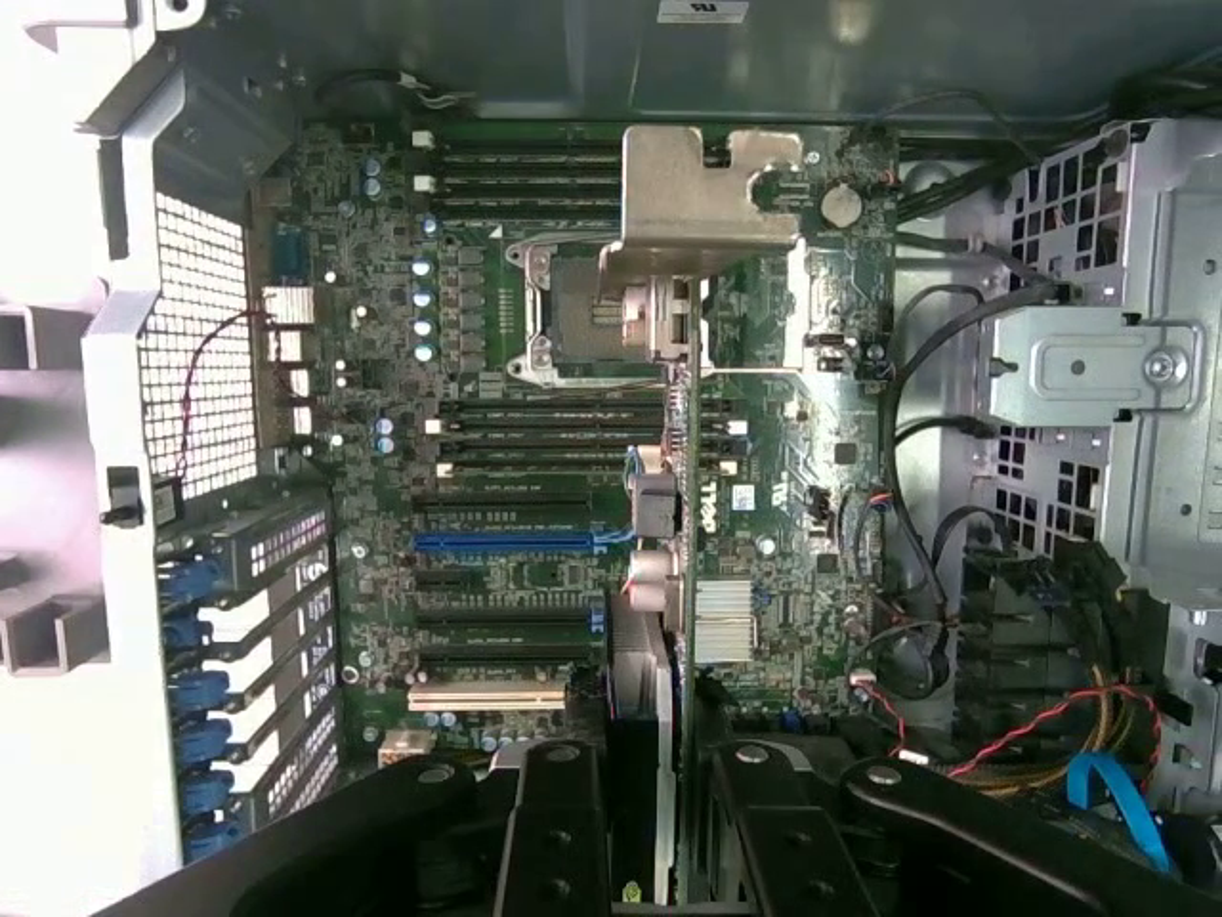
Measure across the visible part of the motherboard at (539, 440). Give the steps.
True size ≈ 28.6 cm
Edges: (308, 440), (875, 440)
Apparent size = 875 − 308 = 567 px
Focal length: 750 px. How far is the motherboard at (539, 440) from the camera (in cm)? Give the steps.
Distance from the camera = focal length × true size ÷ apparent size = 750 × 28.6 ÷ 567 = 37.8 cm
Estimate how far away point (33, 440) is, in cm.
38.8
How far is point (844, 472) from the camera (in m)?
0.386
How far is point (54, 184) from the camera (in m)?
0.376
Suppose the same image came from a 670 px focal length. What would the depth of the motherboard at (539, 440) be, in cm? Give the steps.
Distance from the camera = focal length × true size ÷ apparent size = 670 × 28.6 ÷ 567 = 33.8 cm
